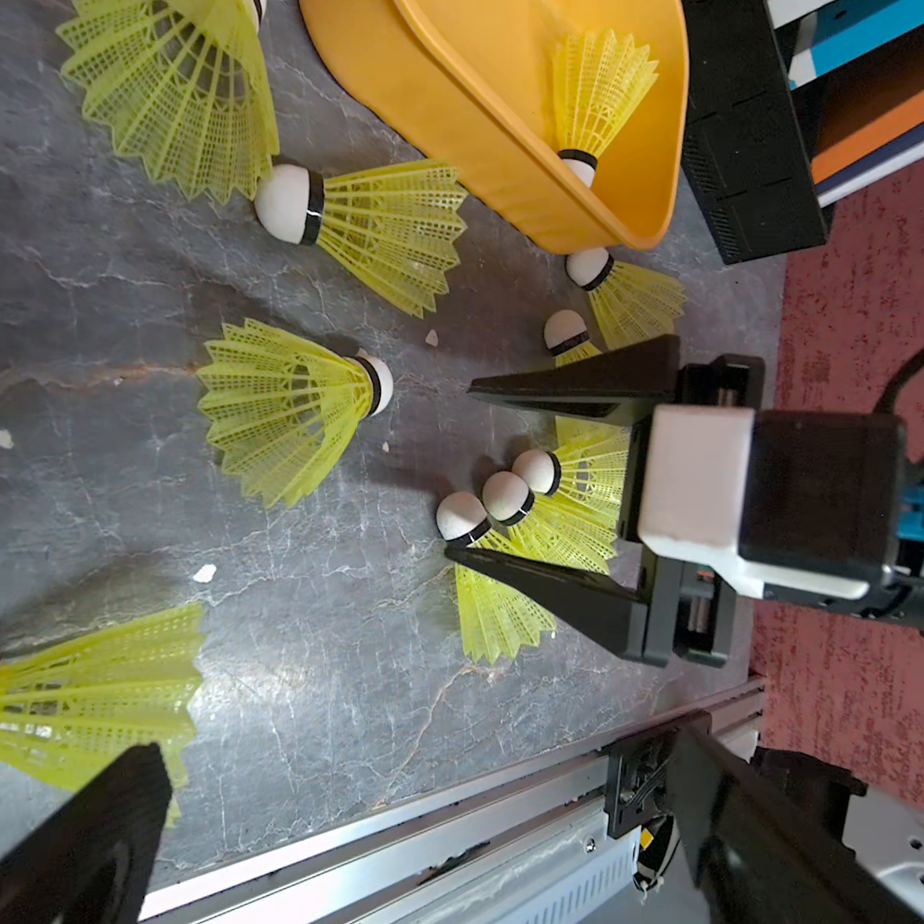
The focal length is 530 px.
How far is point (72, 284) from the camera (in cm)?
17.6
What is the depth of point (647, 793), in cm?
44.2
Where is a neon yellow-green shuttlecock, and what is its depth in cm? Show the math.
Position in the image: (168, 60)
Opposite edges: (84, 101), (272, 101)
Apparent size = 272 − 84 = 188 px
Real size ≈ 6.2 cm
Depth = focal length × real size ÷ apparent size = 530 × 6.2 ÷ 188 = 17.5 cm
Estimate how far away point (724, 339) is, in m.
0.570
